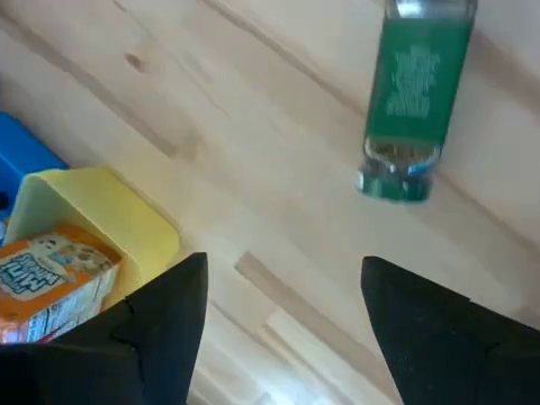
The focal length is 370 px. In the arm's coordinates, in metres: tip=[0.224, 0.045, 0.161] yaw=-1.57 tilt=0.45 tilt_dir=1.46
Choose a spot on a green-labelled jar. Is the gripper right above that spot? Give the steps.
Green-labelled jar: at (428, 24)
Going straight down, the gripper lands at: (361, 181)
Gap right in the image ≈ 0.027 m
Gap up in the image ≈ 0.084 m
Image right, in the arm's axes = (cos(yaw), sin(yaw)) = (cos(-1.57), sin(-1.57)) = (0.001, -1.000)
Image up, in the arm's axes = (-sin(yaw), cos(yaw)) = (1.000, 0.001)
Move = gap right · image right + gap up · image up = 0.027 · (0.001, -1.000) + 0.084 · (1.000, 0.001) = (0.084, -0.027) m
New position = tip + move = (0.224, 0.045) + (0.084, -0.027) = (0.308, 0.018) m
Length of the move = √(0.084² + (-0.027)²) = 0.088 m
Lined up (within 0.02 m)? 0.088 ≥ 0.02, so no
